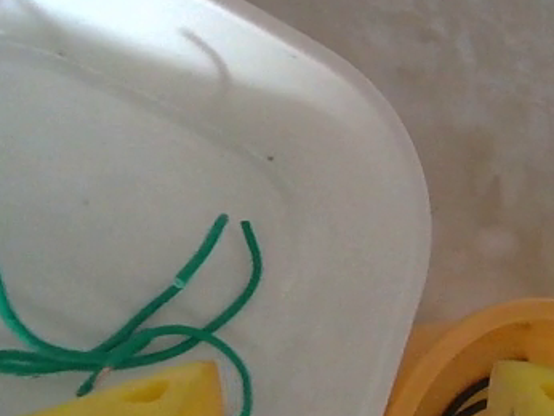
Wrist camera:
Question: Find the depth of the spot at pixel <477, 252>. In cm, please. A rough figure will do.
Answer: 24 centimetres.

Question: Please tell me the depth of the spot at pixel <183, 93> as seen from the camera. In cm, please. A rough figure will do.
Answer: 20 centimetres.

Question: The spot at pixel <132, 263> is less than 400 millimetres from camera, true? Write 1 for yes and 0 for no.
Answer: 1

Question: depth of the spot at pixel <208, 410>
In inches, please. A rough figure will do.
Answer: 3 inches.

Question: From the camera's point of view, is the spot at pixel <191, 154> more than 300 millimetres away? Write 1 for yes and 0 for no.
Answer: 0

